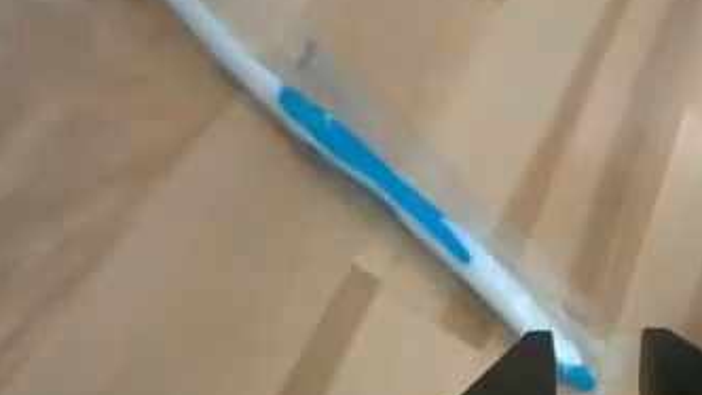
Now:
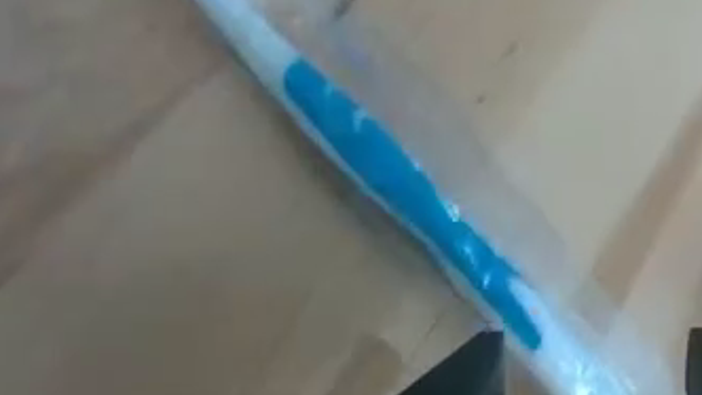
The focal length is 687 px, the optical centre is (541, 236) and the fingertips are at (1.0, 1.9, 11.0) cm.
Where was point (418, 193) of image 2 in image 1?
[376, 163]
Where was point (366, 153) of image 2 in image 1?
[339, 139]
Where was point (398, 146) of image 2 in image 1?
[358, 137]
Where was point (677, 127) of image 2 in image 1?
[550, 117]
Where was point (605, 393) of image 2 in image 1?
[527, 297]
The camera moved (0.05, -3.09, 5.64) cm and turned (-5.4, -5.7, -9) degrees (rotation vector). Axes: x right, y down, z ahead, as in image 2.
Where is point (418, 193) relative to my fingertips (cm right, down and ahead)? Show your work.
Same point in image 1: (376, 163)
Lens distortion: small
Corrected for the turn = (376, 163) rotated by (5.4, 5.7, 9) degrees = (463, 79)
Shift in y = 79 - 193 = -114 px
Pixels from centre = 79 - 236 = -157 px
Depth = (focal length * move down - pixels from centre * move ahead) / shift = (687 * (-3.09) - (-157) * 5.64) / (-114) = (-2122.83 - (-885.48)) / (-114) = -1237.35 / (-114) = 10.9 cm
Right of the camera = (x - centre x) * depth / focal length = (418 - 541) * 10.9 / 687 = -2.0 cm
Down from the camera = (y - centre y) * depth / focal length = (193 - 236) * 10.9 / 687 = -0.7 cm
Offset = (right, down, depth) - fingertips = (-2.0, -0.7, 10.9) - (1.0, 1.9, 11.0) = (-3.0, -2.6, -0.1) cm
Is that point where the fingertips would close? no
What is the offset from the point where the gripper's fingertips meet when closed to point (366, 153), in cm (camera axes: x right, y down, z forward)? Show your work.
Same point in image 1: (339, 139)
Lens distortion: small
Corrected for the turn = (339, 139) rotated by (5.4, 5.7, 9) degrees = (430, 50)
Shift in y = 50 - 153 = -103 px
Pixels from centre = 50 - 236 = -186 px
Depth = (focal length * move down - pixels from centre * move ahead) / shift = (687 * (-3.09) - (-186) * 5.64) / (-103) = (-2122.83 - (-1049.04)) / (-103) = -1073.79 / (-103) = 10.4 cm
Right of the camera = (x - centre x) * depth / focal length = (366 - 541) * 10.4 / 687 = -2.6 cm
Down from the camera = (y - centre y) * depth / focal length = (153 - 236) * 10.4 / 687 = -1.3 cm
Offset = (right, down, depth) - fingertips = (-2.6, -1.3, 10.4) - (1.0, 1.9, 11.0) = (-3.6, -3.2, -0.6) cm
Is that point where the fingertips would close? no
